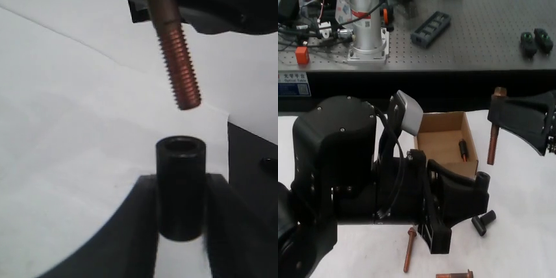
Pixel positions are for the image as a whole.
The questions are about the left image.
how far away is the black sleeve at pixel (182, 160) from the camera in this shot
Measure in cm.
10.0 cm

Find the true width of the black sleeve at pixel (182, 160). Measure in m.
0.016 m

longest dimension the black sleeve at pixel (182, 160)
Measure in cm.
3.5 cm

